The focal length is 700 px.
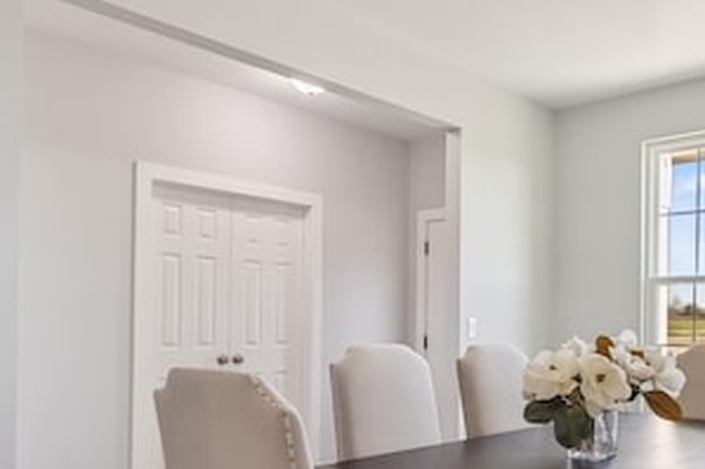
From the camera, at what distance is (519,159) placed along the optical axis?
438 centimetres

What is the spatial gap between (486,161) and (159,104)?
188cm

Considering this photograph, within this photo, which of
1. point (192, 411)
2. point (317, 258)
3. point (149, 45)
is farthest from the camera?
point (317, 258)

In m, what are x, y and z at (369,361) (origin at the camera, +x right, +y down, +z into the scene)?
(0.06, 0.41, 2.21)

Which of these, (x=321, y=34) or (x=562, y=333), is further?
(x=562, y=333)

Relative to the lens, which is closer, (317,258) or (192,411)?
(192,411)

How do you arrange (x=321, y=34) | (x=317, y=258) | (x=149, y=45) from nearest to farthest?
1. (x=321, y=34)
2. (x=149, y=45)
3. (x=317, y=258)

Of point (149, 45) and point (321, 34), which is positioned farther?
point (149, 45)

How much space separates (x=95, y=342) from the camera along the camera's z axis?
3.82 m

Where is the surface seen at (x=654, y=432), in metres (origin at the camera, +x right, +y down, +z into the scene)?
(1.09, 0.71, 2.33)

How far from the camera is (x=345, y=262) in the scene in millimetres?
4968

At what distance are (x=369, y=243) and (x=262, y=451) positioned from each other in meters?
4.04

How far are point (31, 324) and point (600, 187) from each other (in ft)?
11.0

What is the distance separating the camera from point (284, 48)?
3.12 meters

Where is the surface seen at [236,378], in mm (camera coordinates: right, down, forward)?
(-185, 239, 1143)

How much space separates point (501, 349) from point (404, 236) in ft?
8.89

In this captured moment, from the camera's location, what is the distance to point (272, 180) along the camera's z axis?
15.1 feet

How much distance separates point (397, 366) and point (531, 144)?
262 centimetres

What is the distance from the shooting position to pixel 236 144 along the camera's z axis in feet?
14.7

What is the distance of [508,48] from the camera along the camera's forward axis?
371 centimetres

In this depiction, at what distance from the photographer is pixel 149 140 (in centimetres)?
412

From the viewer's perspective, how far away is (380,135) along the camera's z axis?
529 cm

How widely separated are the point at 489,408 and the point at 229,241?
2.35 m
